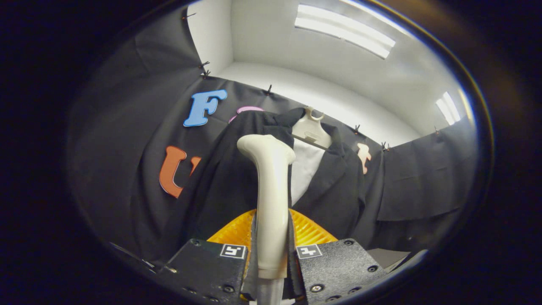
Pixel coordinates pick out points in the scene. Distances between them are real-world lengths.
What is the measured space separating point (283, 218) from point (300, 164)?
0.632 ft

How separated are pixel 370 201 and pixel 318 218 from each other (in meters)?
0.957

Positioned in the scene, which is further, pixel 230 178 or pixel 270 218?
pixel 230 178

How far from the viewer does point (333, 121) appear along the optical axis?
104.3cm

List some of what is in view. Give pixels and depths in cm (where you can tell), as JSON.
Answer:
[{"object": "dark jacket", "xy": [338, 186], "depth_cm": 27.7}, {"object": "pale hanger", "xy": [312, 129]}, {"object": "cream garment steamer", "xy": [271, 199], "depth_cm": 11.1}]

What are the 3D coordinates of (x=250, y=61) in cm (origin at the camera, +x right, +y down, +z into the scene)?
(-42.5, -183.5, 178.9)

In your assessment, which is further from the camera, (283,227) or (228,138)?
(228,138)

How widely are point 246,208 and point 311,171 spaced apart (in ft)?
0.520

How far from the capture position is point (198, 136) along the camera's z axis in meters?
0.675

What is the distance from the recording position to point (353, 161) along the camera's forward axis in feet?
1.115

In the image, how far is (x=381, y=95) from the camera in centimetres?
154.0

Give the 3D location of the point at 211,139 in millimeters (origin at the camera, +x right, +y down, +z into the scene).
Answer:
(-348, -96, 692)

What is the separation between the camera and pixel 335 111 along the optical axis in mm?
1514

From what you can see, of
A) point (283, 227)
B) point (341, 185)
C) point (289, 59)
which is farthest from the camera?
point (289, 59)

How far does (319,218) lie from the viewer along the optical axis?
0.232m

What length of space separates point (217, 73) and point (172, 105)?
1422mm

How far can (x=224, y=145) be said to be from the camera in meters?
0.252

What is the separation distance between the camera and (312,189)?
0.246m
